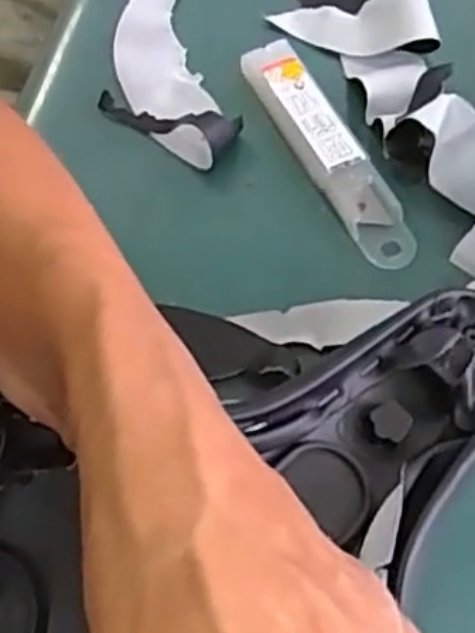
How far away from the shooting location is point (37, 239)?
23.4cm

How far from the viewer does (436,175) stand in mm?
361

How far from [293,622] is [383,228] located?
0.690 ft

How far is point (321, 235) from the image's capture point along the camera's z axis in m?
0.367

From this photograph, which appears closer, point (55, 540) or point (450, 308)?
point (55, 540)

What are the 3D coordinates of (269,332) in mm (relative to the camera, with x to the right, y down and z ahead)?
(13, 6, 343)

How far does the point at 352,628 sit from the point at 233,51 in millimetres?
289

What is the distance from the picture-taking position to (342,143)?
37.0 cm

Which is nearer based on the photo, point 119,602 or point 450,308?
point 119,602

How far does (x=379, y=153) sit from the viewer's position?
0.377 meters

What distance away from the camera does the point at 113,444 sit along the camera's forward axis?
20.1 cm

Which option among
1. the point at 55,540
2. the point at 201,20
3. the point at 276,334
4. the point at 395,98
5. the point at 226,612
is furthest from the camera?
the point at 201,20

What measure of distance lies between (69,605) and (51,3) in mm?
853

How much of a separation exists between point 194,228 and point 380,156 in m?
0.091

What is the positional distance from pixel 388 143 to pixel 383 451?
0.146 metres

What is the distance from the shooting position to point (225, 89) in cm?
39.9

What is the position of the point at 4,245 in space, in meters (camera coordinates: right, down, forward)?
(-0.068, -0.021, 0.238)

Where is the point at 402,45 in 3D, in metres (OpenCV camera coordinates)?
(0.080, -0.131, 0.392)

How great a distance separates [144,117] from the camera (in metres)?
0.387

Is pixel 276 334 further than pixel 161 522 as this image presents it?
Yes

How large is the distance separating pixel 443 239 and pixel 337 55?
0.114 metres

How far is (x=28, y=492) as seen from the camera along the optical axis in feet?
0.858

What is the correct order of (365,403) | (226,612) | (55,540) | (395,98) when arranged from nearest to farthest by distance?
(226,612) → (55,540) → (365,403) → (395,98)
